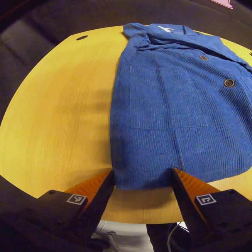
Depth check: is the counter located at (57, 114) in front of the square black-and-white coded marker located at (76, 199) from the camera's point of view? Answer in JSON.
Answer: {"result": false}
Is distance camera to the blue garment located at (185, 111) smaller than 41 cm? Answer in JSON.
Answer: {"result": true}
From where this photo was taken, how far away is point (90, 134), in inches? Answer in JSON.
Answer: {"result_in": 7.4}
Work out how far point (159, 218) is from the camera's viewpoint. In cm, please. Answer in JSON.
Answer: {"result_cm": 12.7}
